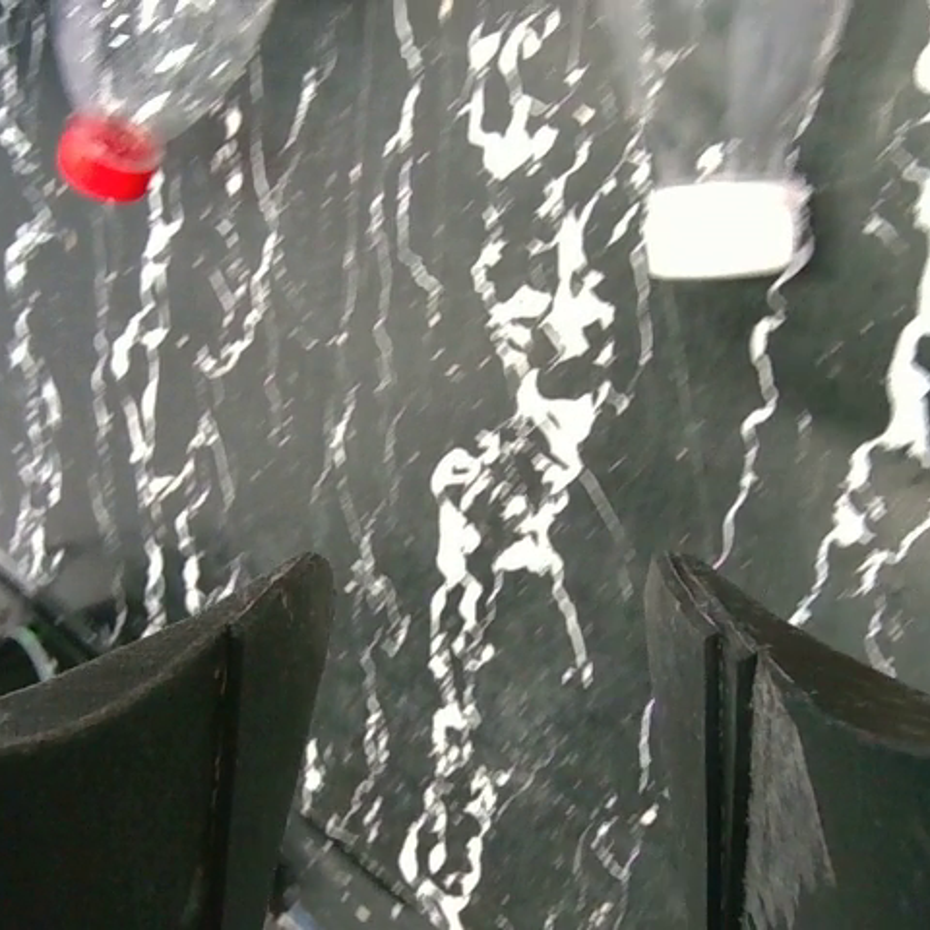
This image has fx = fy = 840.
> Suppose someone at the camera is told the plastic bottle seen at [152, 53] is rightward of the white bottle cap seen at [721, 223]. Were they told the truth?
No
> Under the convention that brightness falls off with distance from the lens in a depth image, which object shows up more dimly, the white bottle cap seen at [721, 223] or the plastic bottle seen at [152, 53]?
The plastic bottle
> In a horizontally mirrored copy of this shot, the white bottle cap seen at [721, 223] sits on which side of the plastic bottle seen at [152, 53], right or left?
Left
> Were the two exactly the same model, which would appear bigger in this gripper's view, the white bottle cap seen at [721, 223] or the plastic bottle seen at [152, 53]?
The white bottle cap
